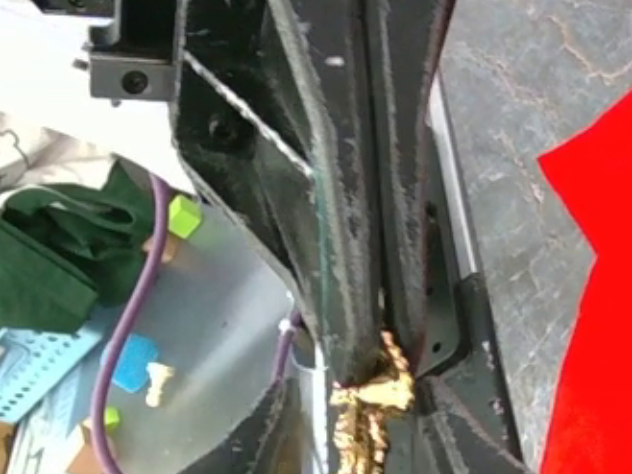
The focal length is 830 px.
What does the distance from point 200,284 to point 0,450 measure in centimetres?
60.3

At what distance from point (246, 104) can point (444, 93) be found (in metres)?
0.416

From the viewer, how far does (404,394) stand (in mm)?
135

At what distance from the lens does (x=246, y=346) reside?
1.939 ft

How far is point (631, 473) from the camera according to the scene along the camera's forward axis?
302 mm

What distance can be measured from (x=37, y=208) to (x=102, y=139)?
13.84 inches

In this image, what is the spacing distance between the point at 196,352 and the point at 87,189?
21.8cm

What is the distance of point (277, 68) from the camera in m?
0.168

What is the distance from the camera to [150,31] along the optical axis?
0.197m

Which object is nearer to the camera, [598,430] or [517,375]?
[598,430]

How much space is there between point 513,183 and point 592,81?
69 mm

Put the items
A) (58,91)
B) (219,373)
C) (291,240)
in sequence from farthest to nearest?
1. (219,373)
2. (58,91)
3. (291,240)

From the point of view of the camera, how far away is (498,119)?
1.644 ft

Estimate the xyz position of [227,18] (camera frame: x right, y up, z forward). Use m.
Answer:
(-0.018, 0.044, 0.174)

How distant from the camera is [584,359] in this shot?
347 millimetres

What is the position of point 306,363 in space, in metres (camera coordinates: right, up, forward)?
(-0.005, -0.080, 0.518)

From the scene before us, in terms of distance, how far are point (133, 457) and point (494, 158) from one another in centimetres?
36.1

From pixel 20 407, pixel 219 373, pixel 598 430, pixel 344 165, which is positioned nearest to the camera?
pixel 344 165

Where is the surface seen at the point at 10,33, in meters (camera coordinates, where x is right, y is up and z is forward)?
(-0.148, 0.099, 0.422)

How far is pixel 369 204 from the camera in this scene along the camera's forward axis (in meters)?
0.139

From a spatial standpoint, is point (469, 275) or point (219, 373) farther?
point (219, 373)

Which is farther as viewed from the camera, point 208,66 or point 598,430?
point 598,430

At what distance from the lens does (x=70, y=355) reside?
0.810 metres
